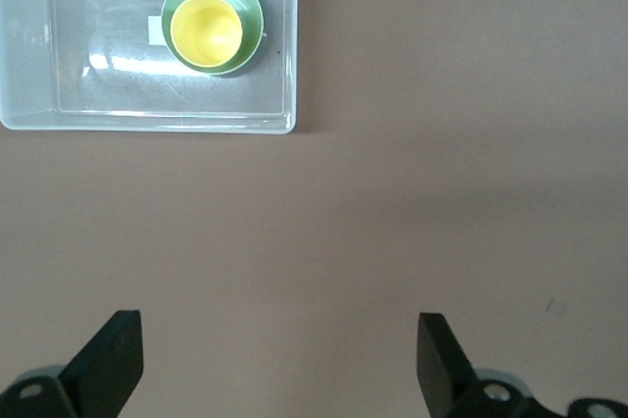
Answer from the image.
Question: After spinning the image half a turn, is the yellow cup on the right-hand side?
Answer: Yes

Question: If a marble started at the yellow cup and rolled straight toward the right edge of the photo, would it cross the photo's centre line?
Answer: Yes

